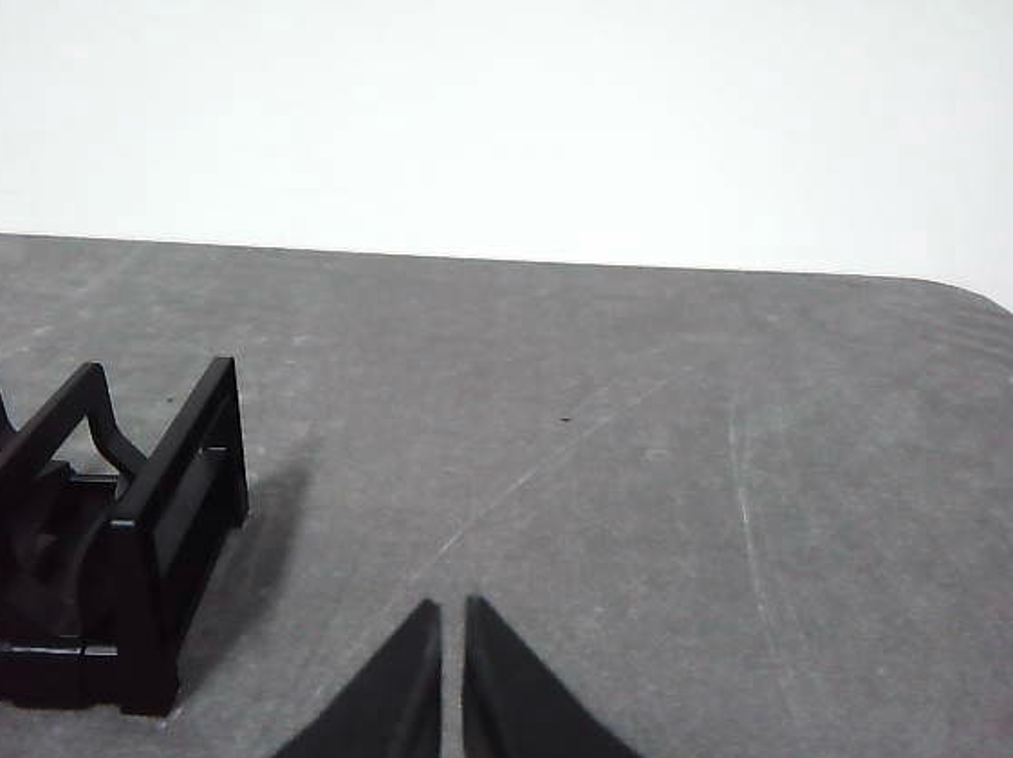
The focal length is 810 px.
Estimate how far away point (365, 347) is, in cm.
52.9
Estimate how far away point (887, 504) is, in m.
0.396
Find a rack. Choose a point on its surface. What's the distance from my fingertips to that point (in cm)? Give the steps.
Where the fingertips would meet: pixel (456, 625), depth ≈ 12.3 cm
Rack: pixel (130, 544), depth ≈ 23.3 cm
Ahead = object depth - fingertip depth = 23.3 - 12.3 = 11.0 cm
Right of the fingertips ≈ -9.2 cm
Down from the fingertips ≈ 0.3 cm
Distance = √(ahead² + right² + down²) = √(11.0² + (-9.2)² + 0.3²) = 14.3 cm
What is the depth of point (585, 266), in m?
0.697
